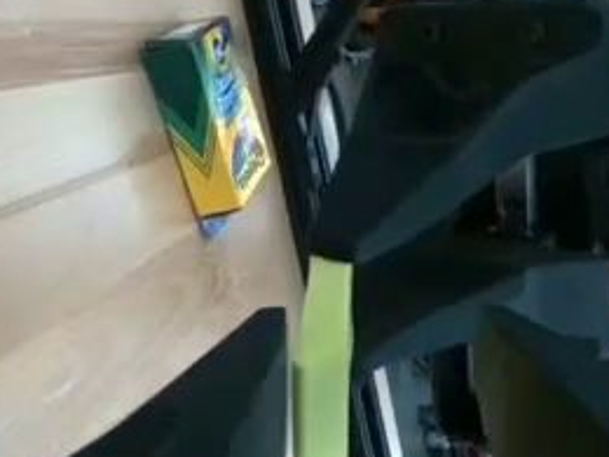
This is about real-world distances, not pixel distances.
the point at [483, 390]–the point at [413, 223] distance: 0.044 meters
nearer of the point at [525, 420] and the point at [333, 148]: the point at [525, 420]
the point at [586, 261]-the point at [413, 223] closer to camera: the point at [413, 223]
